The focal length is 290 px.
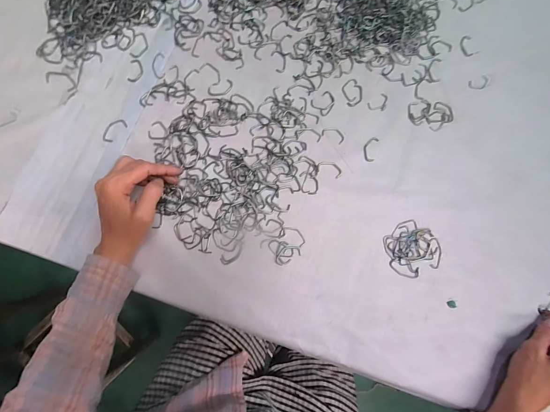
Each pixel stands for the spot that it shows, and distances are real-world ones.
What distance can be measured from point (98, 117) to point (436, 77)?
1.597ft

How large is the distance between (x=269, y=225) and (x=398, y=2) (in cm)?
38.8

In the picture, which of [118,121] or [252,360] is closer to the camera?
[118,121]

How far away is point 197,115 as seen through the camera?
0.41m

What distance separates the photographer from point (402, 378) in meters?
0.38

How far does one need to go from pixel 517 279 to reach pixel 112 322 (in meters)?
0.53

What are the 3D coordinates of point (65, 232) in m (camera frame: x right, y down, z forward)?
(-0.270, 0.035, 0.383)

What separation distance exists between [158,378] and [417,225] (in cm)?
43.3

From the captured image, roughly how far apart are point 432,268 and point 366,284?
9.6 centimetres

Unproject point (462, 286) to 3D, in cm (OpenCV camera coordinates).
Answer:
(25.7, 11.0, 39.3)

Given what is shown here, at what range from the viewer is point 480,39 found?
450 mm

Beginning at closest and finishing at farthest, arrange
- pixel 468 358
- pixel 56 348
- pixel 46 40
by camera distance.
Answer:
pixel 56 348, pixel 468 358, pixel 46 40

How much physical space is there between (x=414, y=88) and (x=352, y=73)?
0.314 ft

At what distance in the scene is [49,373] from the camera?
0.28 metres

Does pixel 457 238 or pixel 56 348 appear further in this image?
pixel 457 238

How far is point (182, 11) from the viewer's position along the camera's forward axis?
1.427 feet

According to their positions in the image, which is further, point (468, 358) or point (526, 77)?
point (526, 77)

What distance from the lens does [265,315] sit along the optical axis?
0.38m

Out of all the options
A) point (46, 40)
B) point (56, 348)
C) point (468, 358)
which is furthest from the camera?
point (46, 40)

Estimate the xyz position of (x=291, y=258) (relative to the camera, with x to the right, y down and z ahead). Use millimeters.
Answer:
(23, 71, 390)

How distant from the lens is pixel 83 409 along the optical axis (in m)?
0.29

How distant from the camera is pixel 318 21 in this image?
441 mm

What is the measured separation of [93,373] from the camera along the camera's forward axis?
30.2cm
